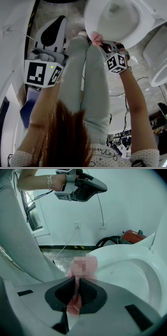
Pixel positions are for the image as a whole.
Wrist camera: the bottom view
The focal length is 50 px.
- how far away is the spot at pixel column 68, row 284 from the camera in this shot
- The depth of the spot at pixel column 68, row 284 is 7.2 centimetres.
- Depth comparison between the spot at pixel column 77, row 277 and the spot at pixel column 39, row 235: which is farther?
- Between the spot at pixel column 39, row 235 and the spot at pixel column 77, row 277, the one that lies farther from the camera is the spot at pixel column 39, row 235.
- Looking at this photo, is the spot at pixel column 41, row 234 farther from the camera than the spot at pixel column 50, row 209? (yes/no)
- Yes
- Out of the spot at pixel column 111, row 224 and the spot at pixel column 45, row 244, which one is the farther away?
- Of the spot at pixel column 111, row 224 and the spot at pixel column 45, row 244, the more remote from the camera is the spot at pixel column 45, row 244.
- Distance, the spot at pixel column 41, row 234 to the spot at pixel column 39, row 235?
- In the real scene, the spot at pixel column 41, row 234 and the spot at pixel column 39, row 235 are separated by 8.4 centimetres, point to point.
